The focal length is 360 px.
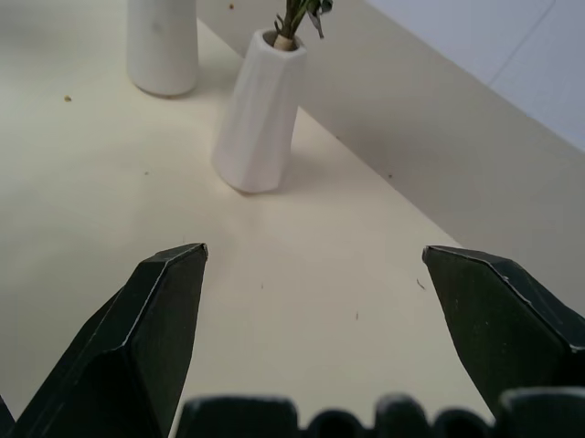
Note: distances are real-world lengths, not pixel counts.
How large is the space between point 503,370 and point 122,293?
0.08 m

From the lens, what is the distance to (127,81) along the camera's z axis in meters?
0.43

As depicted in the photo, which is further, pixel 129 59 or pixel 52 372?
pixel 129 59

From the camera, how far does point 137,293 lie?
0.221 ft

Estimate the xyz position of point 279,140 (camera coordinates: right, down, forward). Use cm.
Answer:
(-0.8, -7.1, 33.2)

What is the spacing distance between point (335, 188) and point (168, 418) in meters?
0.39

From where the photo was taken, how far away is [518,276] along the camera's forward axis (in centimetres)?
7.2

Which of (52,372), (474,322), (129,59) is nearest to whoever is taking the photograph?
(52,372)

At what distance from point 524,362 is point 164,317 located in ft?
0.22

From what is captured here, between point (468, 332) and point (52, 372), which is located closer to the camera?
point (52, 372)

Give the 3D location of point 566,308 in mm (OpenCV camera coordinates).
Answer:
(50, 16, 64)

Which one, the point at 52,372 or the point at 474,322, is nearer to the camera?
the point at 52,372

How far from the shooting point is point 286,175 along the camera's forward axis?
0.42m

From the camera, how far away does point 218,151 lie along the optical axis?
1.166 ft

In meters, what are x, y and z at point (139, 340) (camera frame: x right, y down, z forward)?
(-0.025, 0.021, 0.061)

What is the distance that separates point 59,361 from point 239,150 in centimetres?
28.3

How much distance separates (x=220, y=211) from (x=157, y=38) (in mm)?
188

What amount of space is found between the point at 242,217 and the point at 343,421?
1.050 ft

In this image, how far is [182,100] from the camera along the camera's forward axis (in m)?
0.44

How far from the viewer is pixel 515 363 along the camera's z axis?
0.07 m

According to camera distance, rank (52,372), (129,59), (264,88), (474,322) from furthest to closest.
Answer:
(129,59), (264,88), (474,322), (52,372)

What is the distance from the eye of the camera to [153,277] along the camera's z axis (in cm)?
7.2

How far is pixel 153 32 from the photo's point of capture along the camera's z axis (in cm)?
35.8
